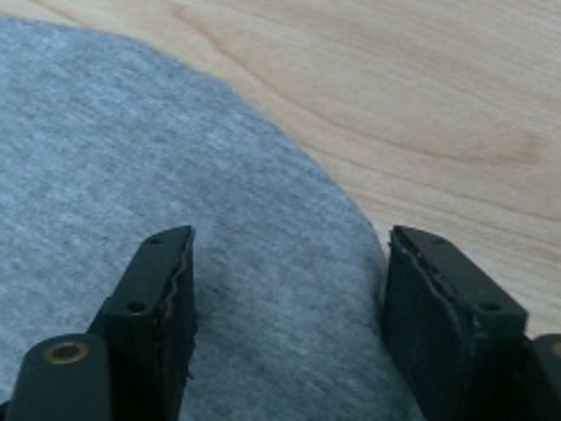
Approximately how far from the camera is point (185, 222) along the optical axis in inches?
4.40

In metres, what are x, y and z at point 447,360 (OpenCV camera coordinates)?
(0.024, 0.022, 0.072)

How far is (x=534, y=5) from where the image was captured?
0.138m

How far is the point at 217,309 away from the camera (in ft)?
0.303

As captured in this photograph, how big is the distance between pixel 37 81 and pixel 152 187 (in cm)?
4.0

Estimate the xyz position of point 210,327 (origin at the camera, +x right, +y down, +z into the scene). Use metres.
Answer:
(-0.013, 0.022, 0.091)

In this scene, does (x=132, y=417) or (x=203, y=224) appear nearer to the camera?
(x=132, y=417)

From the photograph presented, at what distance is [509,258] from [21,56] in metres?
0.127

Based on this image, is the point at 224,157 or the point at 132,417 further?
the point at 224,157

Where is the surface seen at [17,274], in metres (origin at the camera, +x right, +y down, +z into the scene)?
(-0.060, 0.015, 0.109)

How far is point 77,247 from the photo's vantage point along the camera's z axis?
11.1 cm

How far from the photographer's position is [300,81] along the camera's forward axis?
0.129m

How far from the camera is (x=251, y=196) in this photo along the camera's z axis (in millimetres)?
115

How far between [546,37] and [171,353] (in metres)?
0.124

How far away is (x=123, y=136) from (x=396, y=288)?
72mm

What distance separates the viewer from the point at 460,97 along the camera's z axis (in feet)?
0.424

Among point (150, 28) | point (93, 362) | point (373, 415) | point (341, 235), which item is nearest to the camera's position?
point (93, 362)

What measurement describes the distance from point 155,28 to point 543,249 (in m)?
0.110

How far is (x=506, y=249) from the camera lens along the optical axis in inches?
4.67

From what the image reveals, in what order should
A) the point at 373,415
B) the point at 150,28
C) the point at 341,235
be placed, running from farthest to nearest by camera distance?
the point at 150,28 → the point at 341,235 → the point at 373,415

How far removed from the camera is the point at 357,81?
0.129 m

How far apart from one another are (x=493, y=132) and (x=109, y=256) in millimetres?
97

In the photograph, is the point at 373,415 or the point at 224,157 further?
the point at 224,157
